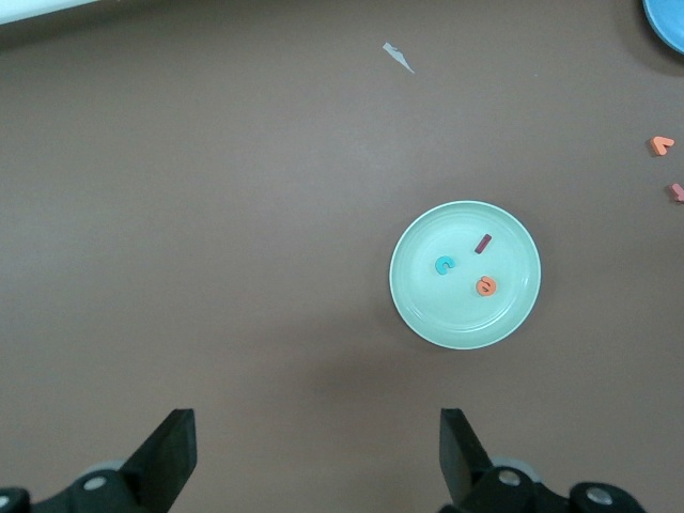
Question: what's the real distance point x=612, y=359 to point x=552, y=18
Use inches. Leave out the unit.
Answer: 18.2

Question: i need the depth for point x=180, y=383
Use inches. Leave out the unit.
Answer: 23.8

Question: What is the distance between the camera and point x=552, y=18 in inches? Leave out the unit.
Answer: 20.8

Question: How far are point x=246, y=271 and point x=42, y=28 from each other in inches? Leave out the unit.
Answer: 17.1

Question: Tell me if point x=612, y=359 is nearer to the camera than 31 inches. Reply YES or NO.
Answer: YES

